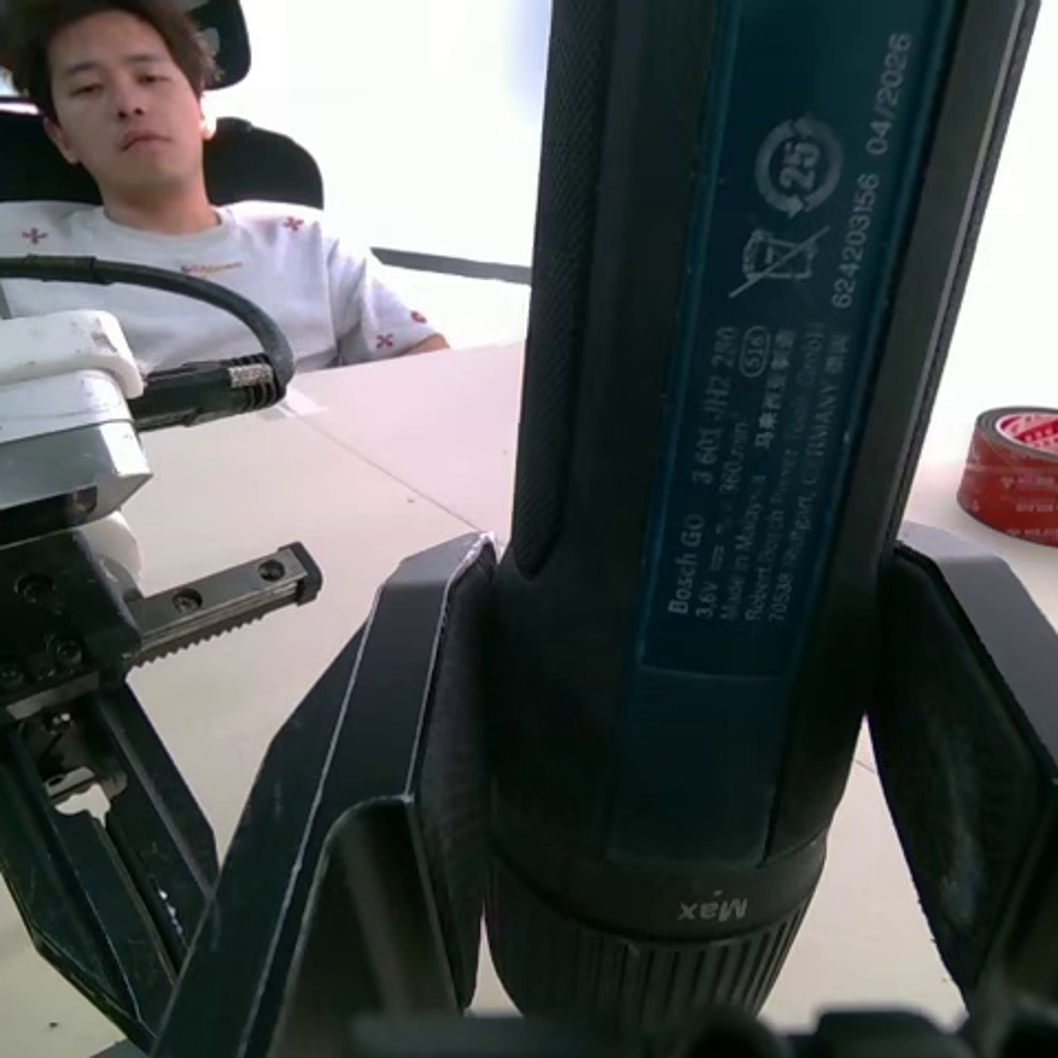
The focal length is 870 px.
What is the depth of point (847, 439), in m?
0.066
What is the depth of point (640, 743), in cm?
7.7
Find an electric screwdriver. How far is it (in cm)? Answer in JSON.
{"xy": [768, 170], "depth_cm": 6.0}
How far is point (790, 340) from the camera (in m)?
0.063
